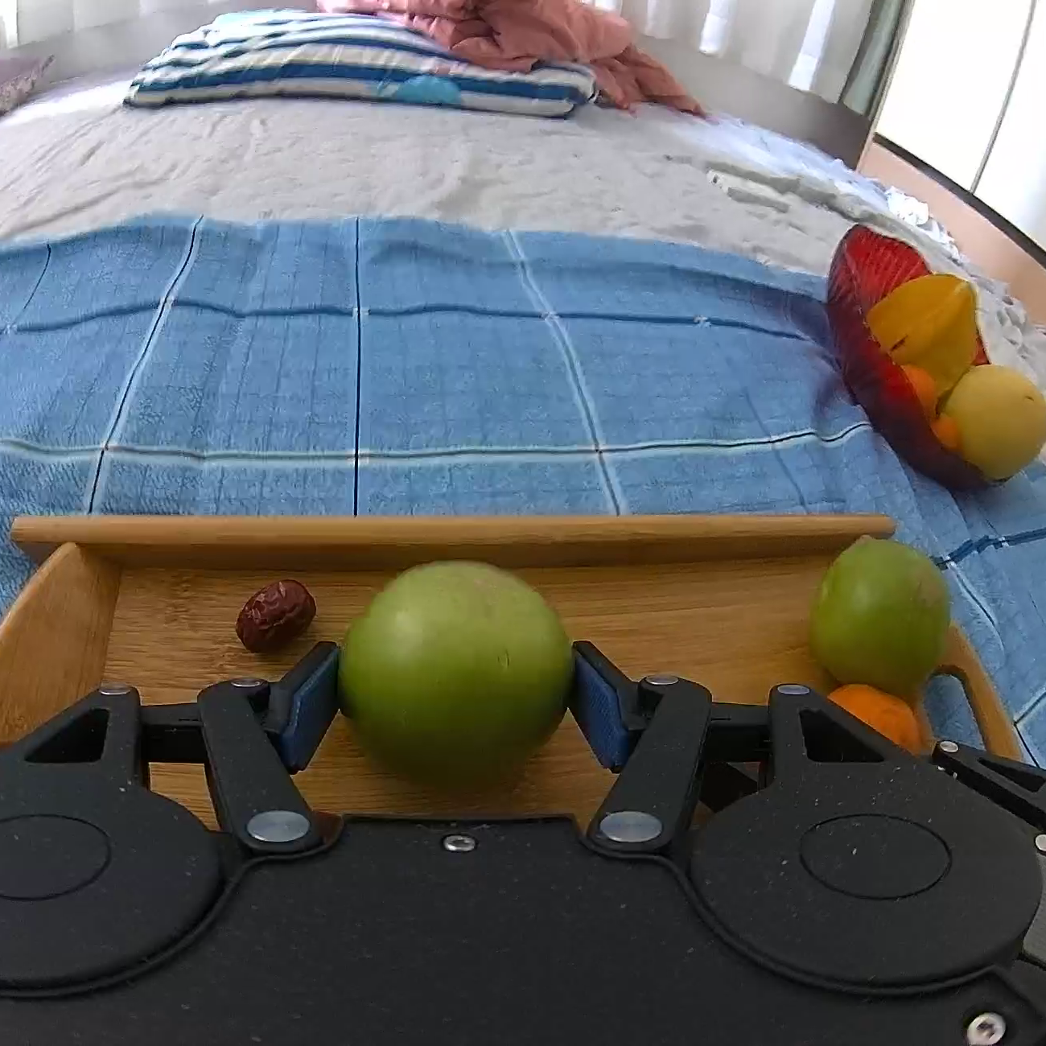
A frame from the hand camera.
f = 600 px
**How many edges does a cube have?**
Twelve edges

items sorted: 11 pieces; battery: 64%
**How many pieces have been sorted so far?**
11 pieces have been sorted.

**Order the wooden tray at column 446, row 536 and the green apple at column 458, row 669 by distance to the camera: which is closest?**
The green apple is closest.

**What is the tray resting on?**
It rests on a blue checked cloth spread over a bed.

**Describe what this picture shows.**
A black gripper holds a round green fruit over a wooden tray on a bed, with more fruit nearby and a red bowl of fruit off to the right.

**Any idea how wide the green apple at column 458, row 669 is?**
51 mm, roughly.

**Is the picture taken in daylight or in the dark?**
It looks like daylight, with bright light coming through the curtains at the back.

